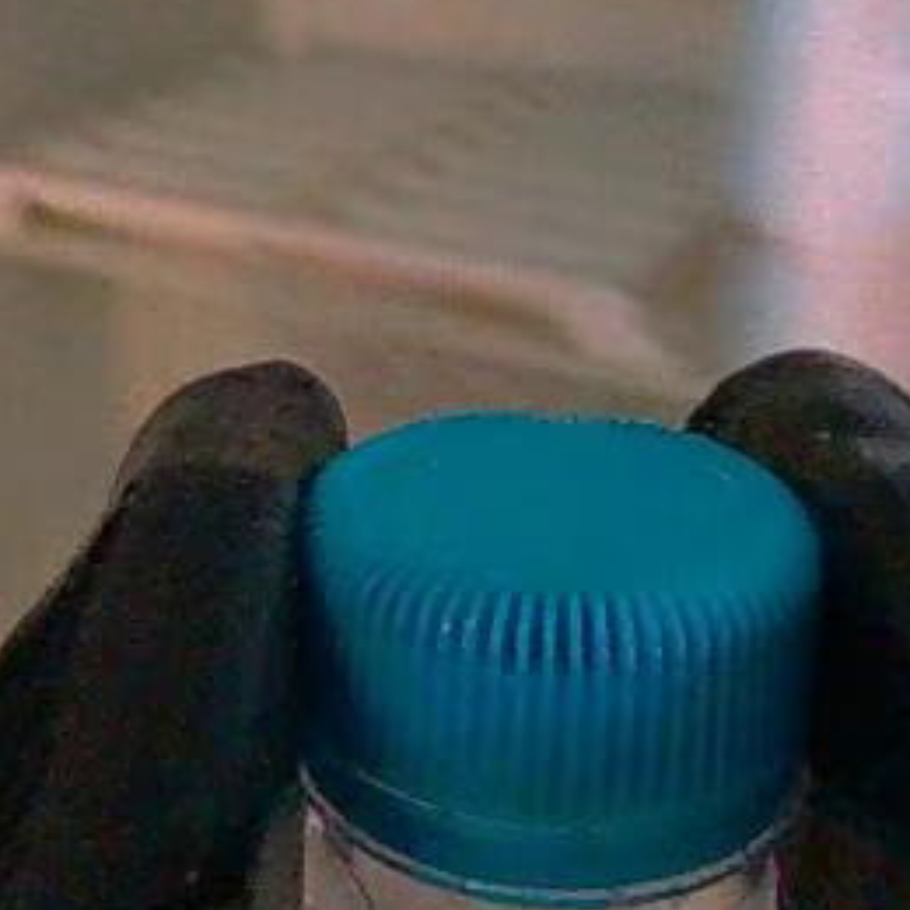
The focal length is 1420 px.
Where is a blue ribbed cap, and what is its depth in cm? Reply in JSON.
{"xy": [565, 607], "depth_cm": 6.8}
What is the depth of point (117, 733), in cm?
6.0
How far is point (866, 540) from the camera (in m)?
0.07
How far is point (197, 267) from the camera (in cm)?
52.2
